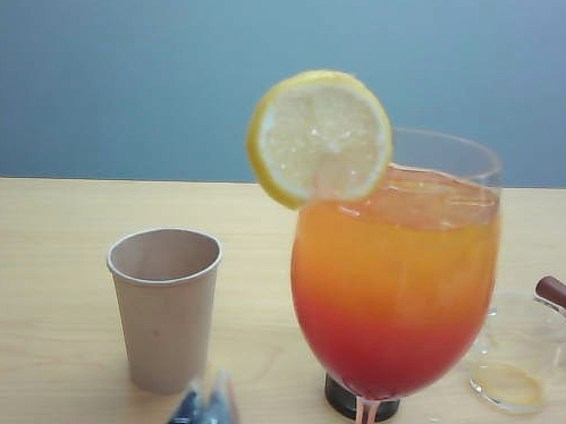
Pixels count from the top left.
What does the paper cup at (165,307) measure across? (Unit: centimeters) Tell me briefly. Looks like 6.2 centimetres.
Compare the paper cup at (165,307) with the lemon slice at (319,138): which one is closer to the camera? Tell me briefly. The lemon slice is closer.
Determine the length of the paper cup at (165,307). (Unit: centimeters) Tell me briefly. I'd guess 11.1 centimetres.
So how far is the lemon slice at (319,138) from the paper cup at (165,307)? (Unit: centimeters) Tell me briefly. Best guess: 17.4 centimetres.
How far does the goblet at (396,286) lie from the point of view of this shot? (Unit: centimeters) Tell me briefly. About 17.0 centimetres.
